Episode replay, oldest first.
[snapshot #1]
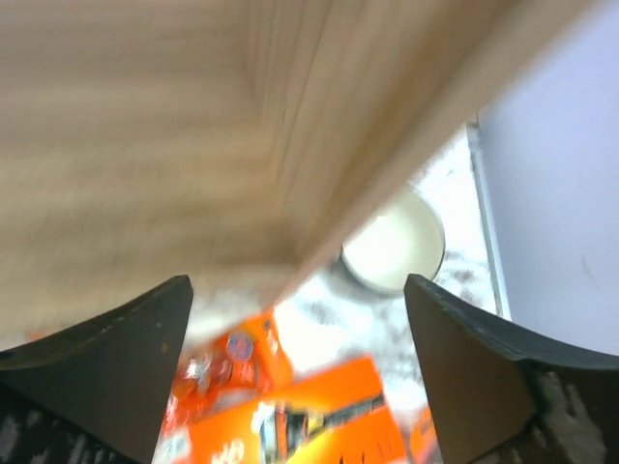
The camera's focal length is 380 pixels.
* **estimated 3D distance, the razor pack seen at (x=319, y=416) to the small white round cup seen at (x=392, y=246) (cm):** 18.0
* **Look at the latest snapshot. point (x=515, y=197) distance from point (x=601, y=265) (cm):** 13.4
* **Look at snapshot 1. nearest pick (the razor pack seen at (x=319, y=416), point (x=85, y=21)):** point (x=85, y=21)
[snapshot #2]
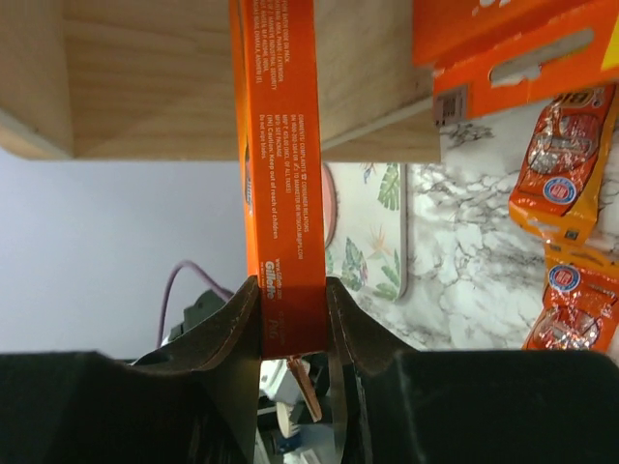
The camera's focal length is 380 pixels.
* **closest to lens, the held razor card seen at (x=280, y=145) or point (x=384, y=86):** held razor card seen at (x=280, y=145)
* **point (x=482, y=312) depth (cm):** 44.6
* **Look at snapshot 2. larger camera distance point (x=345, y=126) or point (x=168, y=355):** point (x=345, y=126)
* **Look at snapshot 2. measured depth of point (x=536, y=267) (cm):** 37.6
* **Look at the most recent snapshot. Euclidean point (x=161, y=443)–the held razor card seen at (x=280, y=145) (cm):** 9.8
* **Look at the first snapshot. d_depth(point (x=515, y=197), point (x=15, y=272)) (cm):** 31.7
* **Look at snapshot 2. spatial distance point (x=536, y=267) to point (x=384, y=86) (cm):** 26.1
